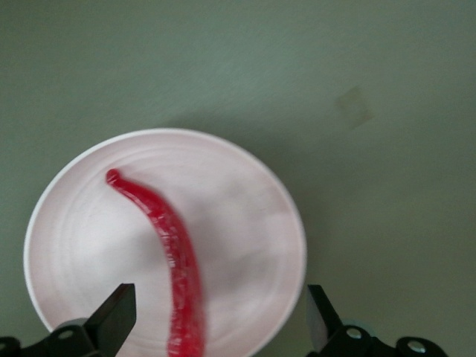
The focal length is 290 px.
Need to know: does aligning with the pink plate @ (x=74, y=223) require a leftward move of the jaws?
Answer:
Yes.
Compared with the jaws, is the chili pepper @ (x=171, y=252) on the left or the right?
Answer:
left
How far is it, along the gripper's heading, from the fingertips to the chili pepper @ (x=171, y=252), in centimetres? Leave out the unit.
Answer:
5.4
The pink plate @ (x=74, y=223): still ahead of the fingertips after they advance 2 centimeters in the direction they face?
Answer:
Yes.
